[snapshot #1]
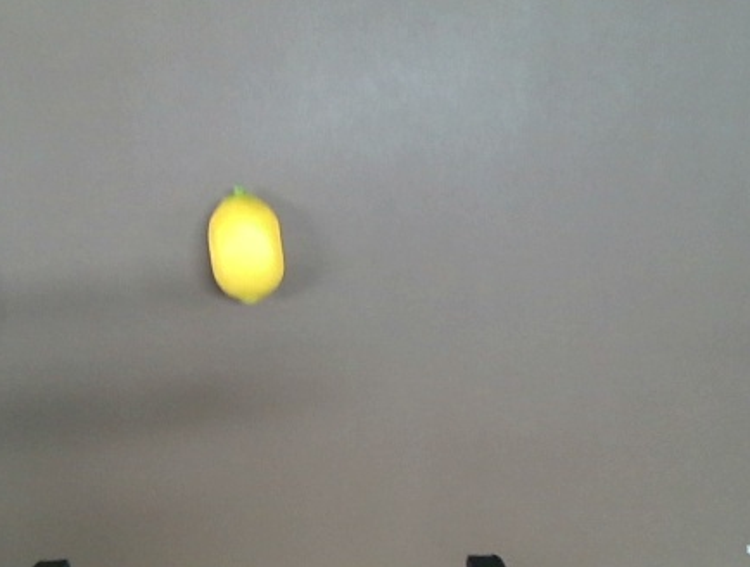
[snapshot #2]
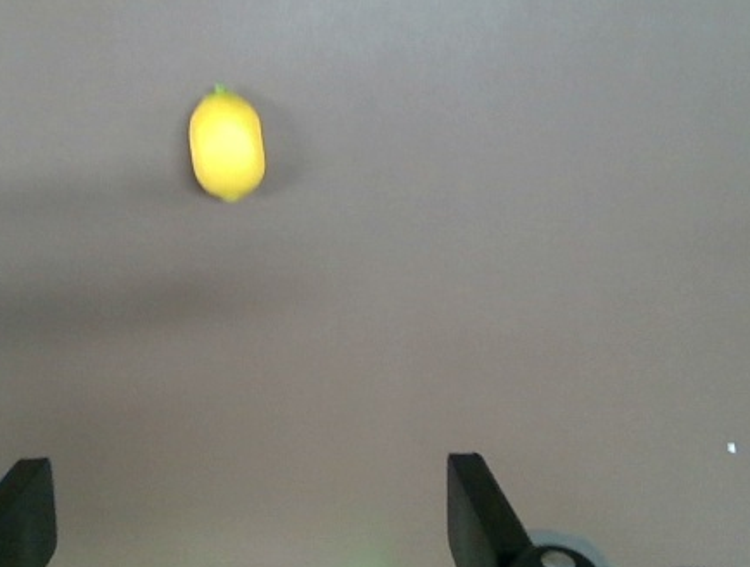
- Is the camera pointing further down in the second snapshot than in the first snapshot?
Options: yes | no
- yes
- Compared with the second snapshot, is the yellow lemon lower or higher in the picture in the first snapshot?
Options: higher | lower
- lower
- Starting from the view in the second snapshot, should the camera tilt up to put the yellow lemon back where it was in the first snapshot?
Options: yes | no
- yes
